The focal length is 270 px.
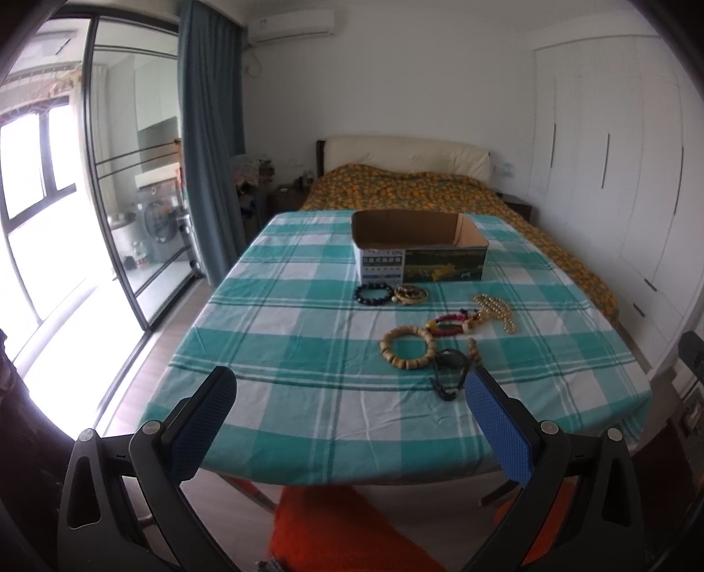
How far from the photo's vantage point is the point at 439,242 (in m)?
0.711

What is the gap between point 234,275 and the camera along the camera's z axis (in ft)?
1.956

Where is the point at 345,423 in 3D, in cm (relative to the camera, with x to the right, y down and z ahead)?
(-0.6, 15.8, 30.0)

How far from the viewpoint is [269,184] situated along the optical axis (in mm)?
2534

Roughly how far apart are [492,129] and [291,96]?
2.085m

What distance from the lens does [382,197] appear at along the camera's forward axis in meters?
2.127

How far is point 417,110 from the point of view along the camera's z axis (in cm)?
217.2

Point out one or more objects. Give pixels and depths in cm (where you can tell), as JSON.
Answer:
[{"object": "blue curtain", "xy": [211, 132], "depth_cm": 154.7}, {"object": "wooden bead bracelet", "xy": [408, 348]}, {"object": "dark bead bracelet", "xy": [374, 294]}, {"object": "orange rug", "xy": [352, 528]}, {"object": "pearl necklace", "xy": [497, 310]}, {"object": "teal checked table", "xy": [286, 335], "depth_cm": 43.3}]

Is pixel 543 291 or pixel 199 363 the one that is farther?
pixel 543 291

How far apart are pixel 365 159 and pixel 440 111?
942mm

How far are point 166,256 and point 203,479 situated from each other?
7.009 feet

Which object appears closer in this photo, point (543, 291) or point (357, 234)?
point (543, 291)

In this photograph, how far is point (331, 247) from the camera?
708 millimetres

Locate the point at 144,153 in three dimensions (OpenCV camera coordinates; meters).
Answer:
(-2.080, -1.393, 1.889)

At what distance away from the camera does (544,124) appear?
1.920 metres

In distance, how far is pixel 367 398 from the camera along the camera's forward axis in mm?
330

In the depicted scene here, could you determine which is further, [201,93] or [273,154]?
[273,154]

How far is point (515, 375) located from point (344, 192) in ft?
6.825
